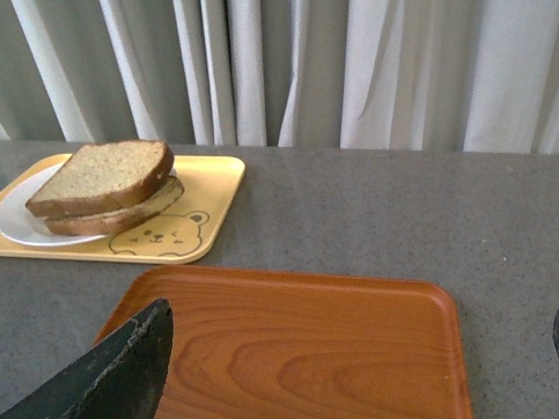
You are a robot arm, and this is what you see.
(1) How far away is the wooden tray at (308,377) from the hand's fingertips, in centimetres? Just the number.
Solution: 28.6
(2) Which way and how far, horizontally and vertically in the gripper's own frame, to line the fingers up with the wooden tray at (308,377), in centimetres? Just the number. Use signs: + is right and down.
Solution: (-2.2, 22.7)
